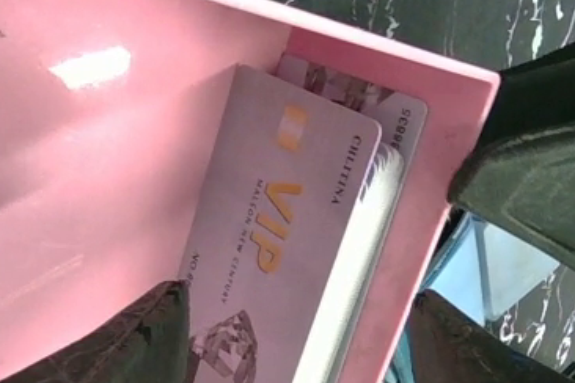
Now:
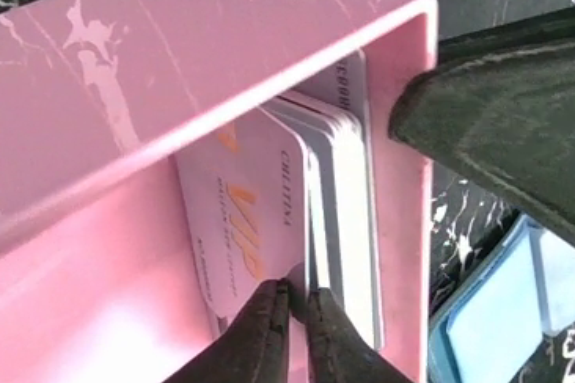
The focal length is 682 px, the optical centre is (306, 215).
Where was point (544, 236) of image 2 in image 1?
[487, 228]
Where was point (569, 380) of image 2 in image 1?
hidden
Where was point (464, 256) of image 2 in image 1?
hidden
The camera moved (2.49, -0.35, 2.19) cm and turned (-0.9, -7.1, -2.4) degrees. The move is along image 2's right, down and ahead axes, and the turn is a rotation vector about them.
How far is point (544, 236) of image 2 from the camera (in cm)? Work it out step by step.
Match in image 1: (487, 228)
Lens distortion: small
With the camera's turn undone = (487, 228) rotated by (0.9, 7.1, 2.4) degrees = (580, 227)
Shift in x = 580 - 544 = 36 px
Pixels from centre = 580 - 306 = 274 px
Depth = (focal length * move right - pixels from centre * move ahead) / shift = (682 * 2.49 - 274 * 2.19) / 36 = (1698.18 - 600.06) / 36 = 1098.12 / 36 = 30.5 cm
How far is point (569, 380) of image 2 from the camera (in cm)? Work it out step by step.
Match in image 1: hidden, so can't triangulate
Depth ≈ 45.7 cm
